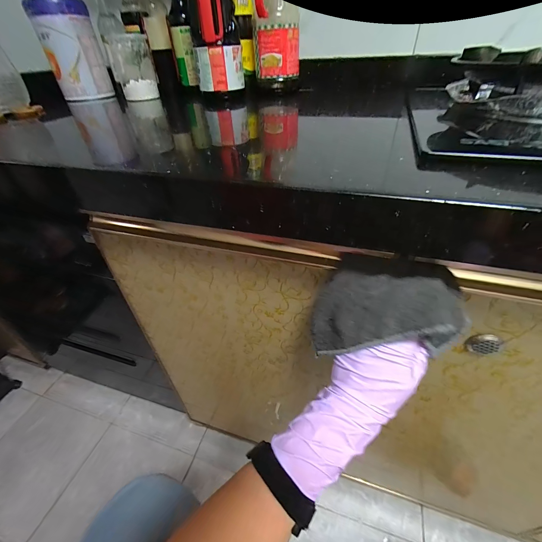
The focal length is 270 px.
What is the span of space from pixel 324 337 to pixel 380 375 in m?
0.073

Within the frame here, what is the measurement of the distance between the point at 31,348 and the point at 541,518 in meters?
1.688

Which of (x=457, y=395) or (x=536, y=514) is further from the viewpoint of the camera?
(x=536, y=514)

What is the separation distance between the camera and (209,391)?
63.1cm

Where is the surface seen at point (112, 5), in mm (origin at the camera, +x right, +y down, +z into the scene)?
(-380, -636, 653)

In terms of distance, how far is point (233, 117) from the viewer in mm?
620

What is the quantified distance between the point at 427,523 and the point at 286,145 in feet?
3.258

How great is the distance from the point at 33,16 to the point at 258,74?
1.677ft

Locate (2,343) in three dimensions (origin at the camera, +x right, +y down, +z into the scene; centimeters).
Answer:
(-101.8, 27.6, 103.6)

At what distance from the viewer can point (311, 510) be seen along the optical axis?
0.253 metres

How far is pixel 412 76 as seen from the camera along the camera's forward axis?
0.599 m

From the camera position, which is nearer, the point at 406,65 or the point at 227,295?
the point at 227,295

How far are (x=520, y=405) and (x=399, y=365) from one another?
8.70 inches

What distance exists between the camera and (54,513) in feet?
2.364

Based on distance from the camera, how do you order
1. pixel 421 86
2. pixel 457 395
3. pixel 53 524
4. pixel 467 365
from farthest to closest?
pixel 53 524 → pixel 421 86 → pixel 457 395 → pixel 467 365

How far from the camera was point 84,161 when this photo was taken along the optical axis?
0.799 metres

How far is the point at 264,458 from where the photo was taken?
26.1cm

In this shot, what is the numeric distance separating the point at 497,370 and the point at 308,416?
233 millimetres

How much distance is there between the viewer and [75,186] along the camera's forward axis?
1122 millimetres

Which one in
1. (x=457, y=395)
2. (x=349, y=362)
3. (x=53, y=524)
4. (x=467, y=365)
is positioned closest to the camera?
(x=349, y=362)

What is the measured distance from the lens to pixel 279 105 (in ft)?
2.113

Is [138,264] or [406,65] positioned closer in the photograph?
[138,264]

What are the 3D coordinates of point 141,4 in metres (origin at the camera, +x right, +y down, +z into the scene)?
(-0.297, -0.611, 0.625)
